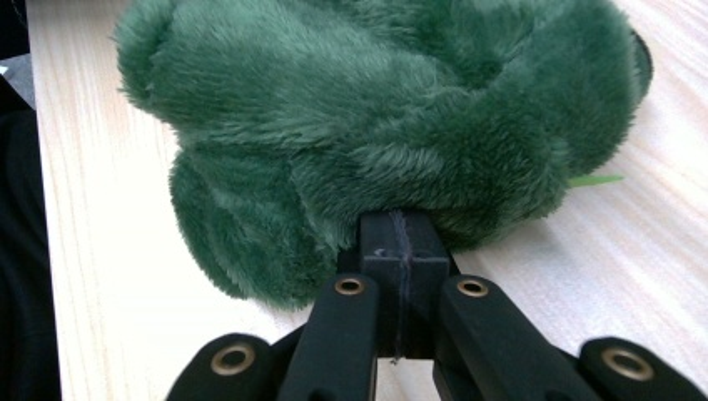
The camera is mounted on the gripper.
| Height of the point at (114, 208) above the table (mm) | 0 |
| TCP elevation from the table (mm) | 23 |
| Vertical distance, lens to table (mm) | 127 |
